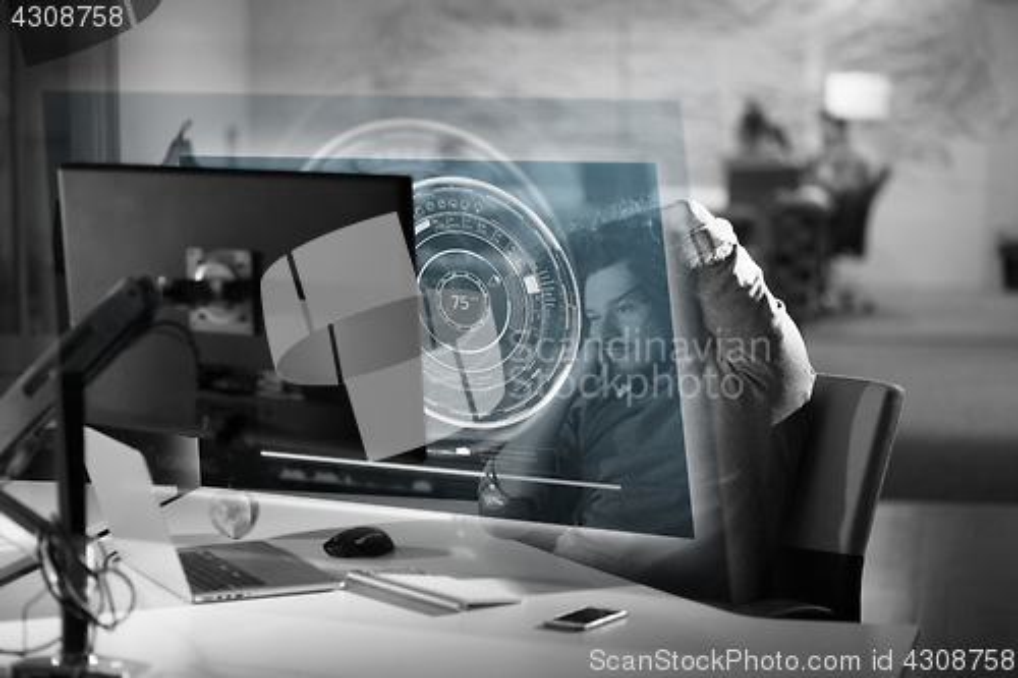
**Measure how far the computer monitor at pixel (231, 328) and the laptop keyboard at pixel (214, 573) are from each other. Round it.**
About 0.4 m.

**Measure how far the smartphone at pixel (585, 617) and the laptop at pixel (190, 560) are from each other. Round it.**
About 0.6 m.

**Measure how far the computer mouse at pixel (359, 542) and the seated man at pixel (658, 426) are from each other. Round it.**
About 0.5 m.

